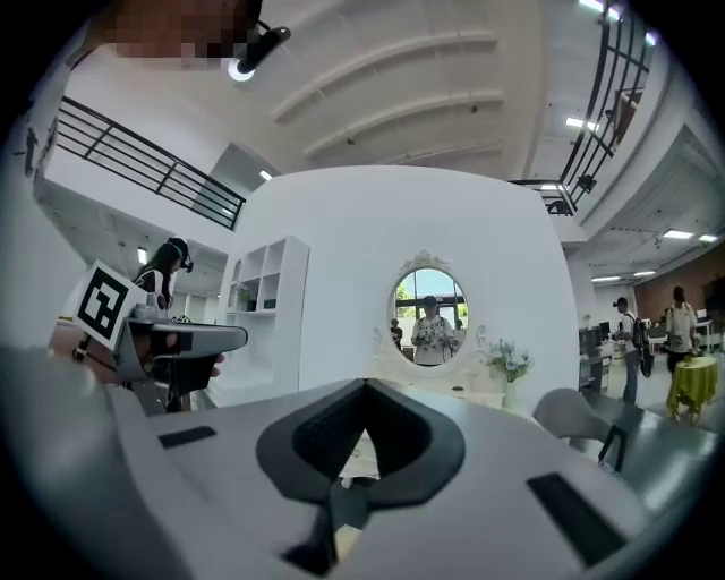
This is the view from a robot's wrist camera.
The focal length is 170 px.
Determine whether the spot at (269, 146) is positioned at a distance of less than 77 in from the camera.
no
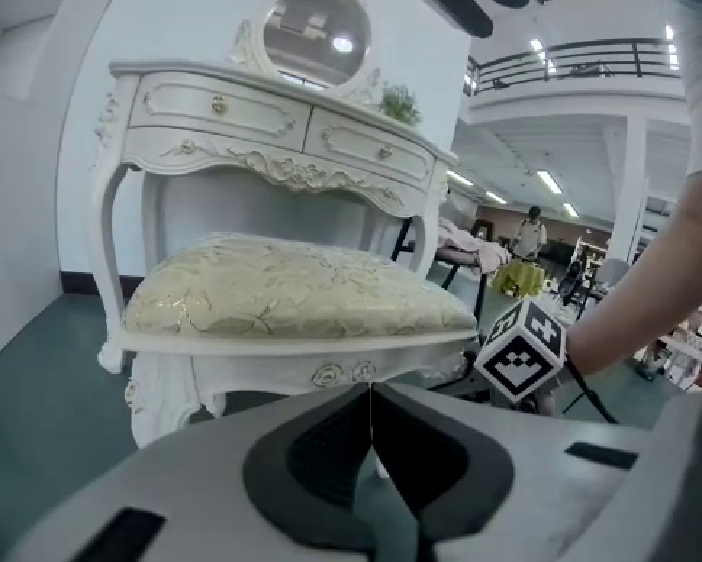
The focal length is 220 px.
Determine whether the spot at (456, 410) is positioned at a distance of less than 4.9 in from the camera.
yes
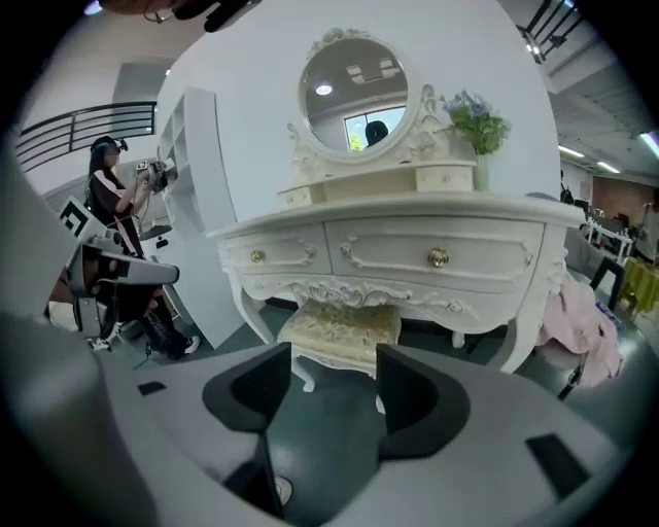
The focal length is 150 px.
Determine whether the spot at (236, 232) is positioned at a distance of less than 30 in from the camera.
yes
